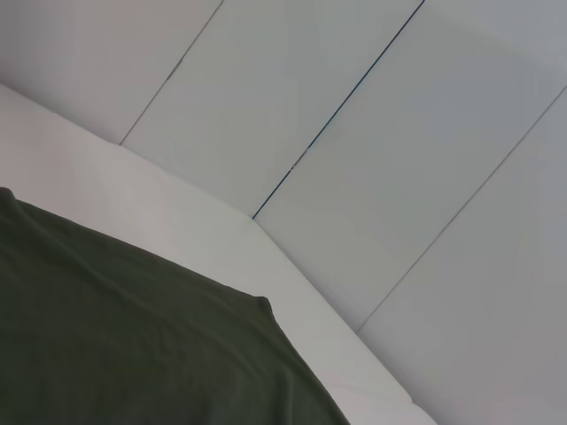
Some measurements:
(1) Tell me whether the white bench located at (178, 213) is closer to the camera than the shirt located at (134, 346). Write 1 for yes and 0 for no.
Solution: 0
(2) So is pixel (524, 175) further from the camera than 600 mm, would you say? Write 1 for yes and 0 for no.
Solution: 1
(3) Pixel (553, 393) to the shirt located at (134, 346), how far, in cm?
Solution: 69.7 cm
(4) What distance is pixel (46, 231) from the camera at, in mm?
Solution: 519 mm
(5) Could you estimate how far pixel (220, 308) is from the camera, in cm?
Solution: 66.3 cm
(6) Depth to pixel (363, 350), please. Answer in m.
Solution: 0.982 m
